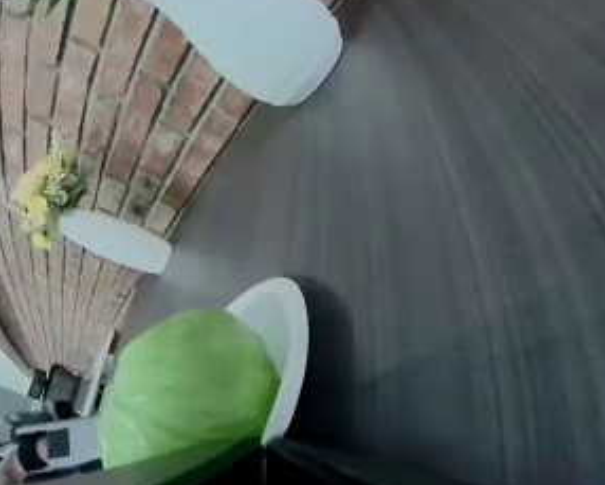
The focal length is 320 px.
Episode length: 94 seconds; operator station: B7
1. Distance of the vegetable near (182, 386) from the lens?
~10.0 cm.
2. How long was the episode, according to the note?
94 seconds
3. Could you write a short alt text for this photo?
A tilted view of a dark tabletop with a round green object in a white dish and white vases by a brick wall.
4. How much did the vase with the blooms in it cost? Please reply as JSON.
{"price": null, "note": "can't tell the price from the photo"}
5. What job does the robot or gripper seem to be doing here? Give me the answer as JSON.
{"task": "seems to be handling a round green vegetable at a white dish, either placing it or picking it up"}
